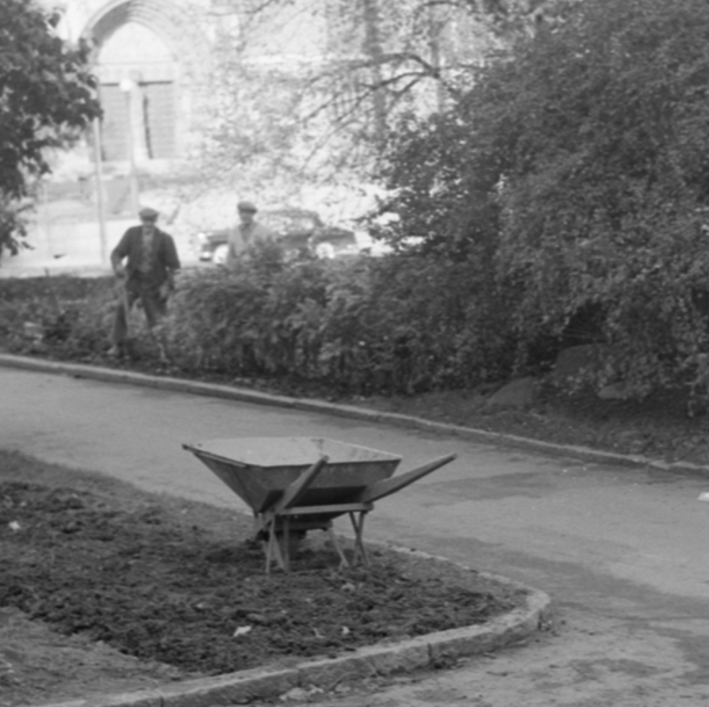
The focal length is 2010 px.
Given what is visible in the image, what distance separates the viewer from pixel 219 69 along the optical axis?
72.2ft

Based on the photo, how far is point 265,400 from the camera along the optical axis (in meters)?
17.2

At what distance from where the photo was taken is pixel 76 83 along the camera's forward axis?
13354 mm

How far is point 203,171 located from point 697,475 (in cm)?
1053

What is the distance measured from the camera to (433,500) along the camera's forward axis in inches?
495

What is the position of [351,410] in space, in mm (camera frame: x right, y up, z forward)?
(-26, -465, 16401)

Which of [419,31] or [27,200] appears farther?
[419,31]

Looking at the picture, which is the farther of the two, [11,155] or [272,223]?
[272,223]

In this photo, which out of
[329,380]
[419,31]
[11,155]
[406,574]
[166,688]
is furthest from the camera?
[419,31]

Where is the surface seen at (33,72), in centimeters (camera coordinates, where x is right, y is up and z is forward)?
(-204, 180, 1303)

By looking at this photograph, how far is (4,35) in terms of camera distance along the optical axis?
13042 millimetres

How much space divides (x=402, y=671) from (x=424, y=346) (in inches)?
359

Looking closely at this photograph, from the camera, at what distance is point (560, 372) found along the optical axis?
1567 centimetres

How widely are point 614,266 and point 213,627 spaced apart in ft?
21.7

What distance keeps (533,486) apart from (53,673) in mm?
5873

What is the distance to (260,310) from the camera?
18.3 m

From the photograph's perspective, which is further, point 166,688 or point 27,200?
point 27,200

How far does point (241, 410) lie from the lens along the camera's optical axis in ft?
55.5

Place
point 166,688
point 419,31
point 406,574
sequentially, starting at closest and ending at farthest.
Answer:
point 166,688 < point 406,574 < point 419,31

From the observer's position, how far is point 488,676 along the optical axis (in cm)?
787

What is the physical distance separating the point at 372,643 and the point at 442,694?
1.89ft

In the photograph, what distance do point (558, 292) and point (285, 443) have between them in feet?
19.5

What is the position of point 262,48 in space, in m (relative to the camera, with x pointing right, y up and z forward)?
(-0.99, 3.31, 21.89)
